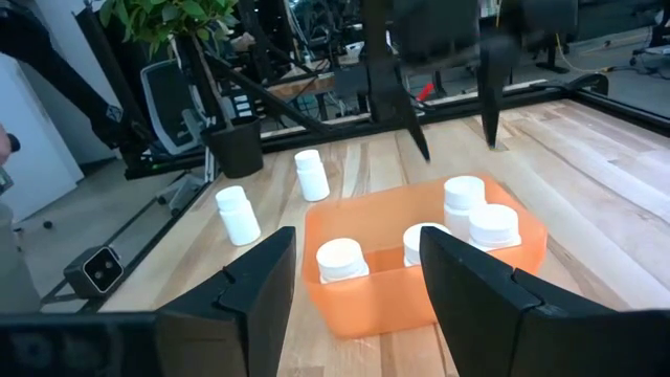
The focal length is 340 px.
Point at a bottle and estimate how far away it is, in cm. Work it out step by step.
Location: (236, 211)
Edge pixels: (223, 221), (253, 210)
Size in the image = √((253 - 223)² + (221 - 210)²) = 32 px
Real size ≈ 3.9 cm
Depth = focal length · real size / size in the image = 340 · 3.9 / 32 = 41.4 cm
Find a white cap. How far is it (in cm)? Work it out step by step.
Location: (464, 187)
Edge pixels: (445, 194), (484, 191)
Size in the image = √((484 - 445)² + (194 - 191)²) = 39 px
Real size ≈ 3.1 cm
Depth = focal length · real size / size in the image = 340 · 3.1 / 39 = 27.0 cm
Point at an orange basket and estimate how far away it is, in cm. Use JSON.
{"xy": [375, 304], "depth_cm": 25.5}
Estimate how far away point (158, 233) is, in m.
0.535
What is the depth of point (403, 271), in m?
0.239
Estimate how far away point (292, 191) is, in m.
0.569
